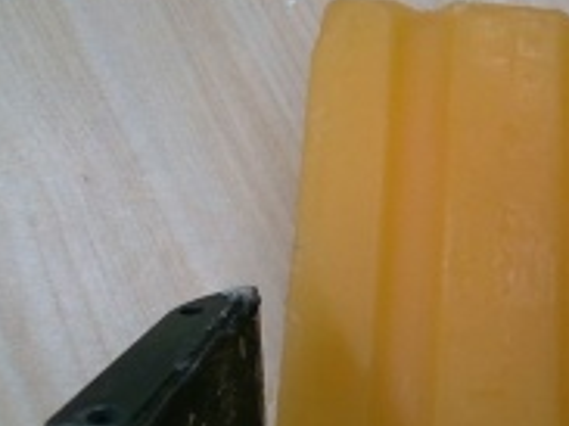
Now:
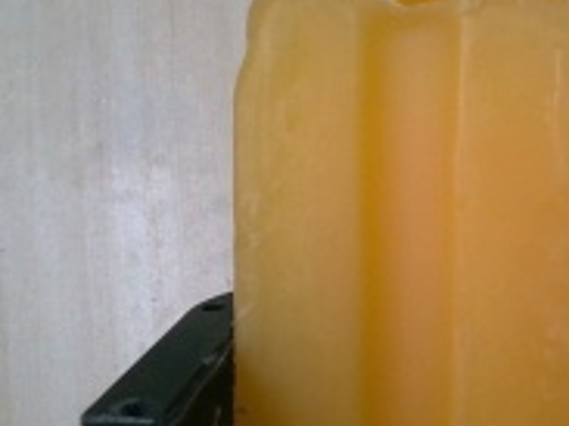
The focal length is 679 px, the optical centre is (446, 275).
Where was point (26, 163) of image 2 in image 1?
out of view
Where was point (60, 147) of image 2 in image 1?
out of view
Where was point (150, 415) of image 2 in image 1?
on the gripper
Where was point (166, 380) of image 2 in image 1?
on the gripper
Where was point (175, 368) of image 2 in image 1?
on the gripper
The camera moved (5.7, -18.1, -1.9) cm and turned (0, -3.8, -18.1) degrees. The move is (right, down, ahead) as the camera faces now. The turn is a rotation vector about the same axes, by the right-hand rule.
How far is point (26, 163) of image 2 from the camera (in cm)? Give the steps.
Same point in image 1: out of view, so can't triangulate
Estimated depth ≈ 19.9 cm
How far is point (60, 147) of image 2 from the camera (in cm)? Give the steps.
Same point in image 1: out of view, so can't triangulate
Estimated depth ≈ 20.0 cm
